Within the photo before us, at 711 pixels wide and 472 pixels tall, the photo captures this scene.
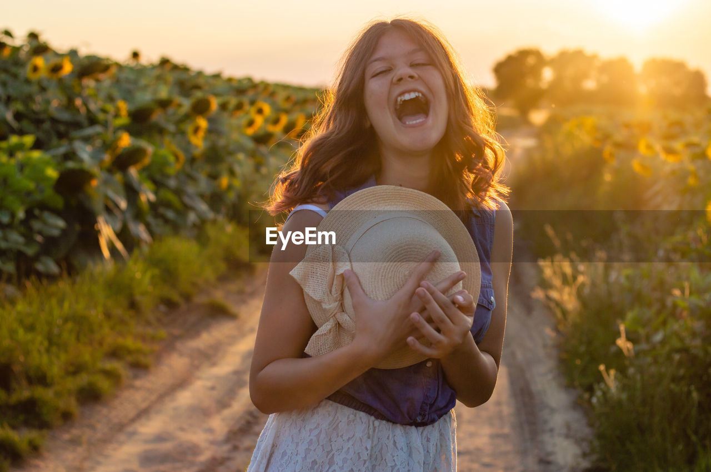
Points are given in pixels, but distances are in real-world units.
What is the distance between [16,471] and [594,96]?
168ft

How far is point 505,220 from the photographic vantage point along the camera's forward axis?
6.00ft

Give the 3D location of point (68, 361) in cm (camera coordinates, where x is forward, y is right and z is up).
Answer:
(397, -182, -80)

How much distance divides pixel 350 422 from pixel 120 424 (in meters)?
2.66

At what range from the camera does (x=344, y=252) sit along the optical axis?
1.42 m

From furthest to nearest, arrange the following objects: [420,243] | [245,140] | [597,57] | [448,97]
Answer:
[597,57]
[245,140]
[448,97]
[420,243]

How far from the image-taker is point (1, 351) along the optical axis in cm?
368

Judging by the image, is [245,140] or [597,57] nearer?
[245,140]

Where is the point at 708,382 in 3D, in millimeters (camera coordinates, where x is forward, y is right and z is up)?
(3193, 1801, -748)

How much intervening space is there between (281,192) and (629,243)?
505 centimetres

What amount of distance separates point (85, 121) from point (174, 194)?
3.59ft

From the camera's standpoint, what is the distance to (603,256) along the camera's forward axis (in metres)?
5.32

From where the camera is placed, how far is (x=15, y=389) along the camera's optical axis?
3.58m

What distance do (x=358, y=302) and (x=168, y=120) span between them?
20.5 ft

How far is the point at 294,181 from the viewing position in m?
1.67

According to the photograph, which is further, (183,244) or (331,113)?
(183,244)

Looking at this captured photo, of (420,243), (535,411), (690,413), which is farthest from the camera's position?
(535,411)

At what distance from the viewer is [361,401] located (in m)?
1.54

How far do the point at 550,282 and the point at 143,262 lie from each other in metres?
3.67

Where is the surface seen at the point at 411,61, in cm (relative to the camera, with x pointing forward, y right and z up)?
(162, 15, 45)

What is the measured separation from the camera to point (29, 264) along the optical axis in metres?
4.70

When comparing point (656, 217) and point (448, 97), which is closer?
point (448, 97)

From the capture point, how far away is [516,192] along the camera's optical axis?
1023 centimetres
